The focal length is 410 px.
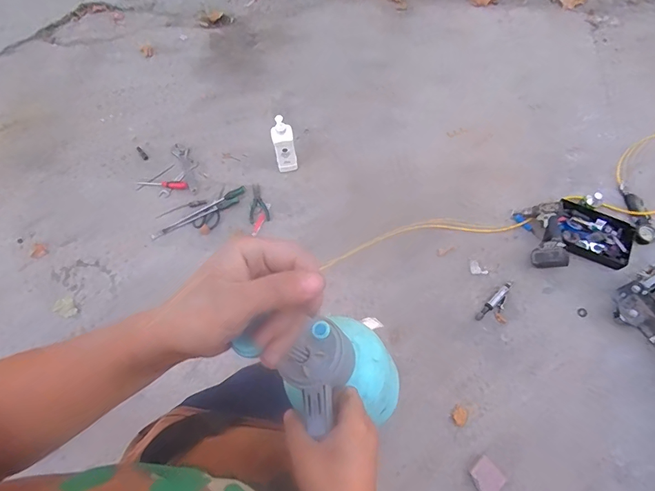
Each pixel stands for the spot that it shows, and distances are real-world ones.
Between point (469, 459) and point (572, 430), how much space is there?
378 mm

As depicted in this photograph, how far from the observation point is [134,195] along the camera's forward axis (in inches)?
68.59

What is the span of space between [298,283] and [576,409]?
1538 mm

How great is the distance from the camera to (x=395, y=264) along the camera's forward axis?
1603mm

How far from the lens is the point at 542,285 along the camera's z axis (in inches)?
60.82

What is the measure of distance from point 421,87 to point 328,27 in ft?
1.88

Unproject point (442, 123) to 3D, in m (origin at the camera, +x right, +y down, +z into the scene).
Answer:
(0.508, -0.535, 1.791)

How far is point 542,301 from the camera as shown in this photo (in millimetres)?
1529

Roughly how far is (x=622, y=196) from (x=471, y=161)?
1.985 feet

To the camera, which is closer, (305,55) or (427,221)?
(427,221)

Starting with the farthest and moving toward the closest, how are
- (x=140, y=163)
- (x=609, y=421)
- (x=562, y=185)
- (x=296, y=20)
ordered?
1. (x=296, y=20)
2. (x=140, y=163)
3. (x=562, y=185)
4. (x=609, y=421)

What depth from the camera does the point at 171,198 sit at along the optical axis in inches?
68.81

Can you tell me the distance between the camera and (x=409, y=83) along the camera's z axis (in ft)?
6.08

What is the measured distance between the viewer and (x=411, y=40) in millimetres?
1953

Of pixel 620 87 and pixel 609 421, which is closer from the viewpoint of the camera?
pixel 609 421

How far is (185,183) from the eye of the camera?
5.798ft

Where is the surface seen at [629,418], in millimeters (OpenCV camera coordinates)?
(1025, 587, 1383)

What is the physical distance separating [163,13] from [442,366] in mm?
2152

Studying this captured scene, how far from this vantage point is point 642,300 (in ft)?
4.64

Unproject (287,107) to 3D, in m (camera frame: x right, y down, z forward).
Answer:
(-0.185, -0.643, 1.902)

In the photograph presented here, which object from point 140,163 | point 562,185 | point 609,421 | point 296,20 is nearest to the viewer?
point 609,421

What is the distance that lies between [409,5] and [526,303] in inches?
60.88

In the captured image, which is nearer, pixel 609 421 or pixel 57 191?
pixel 609 421
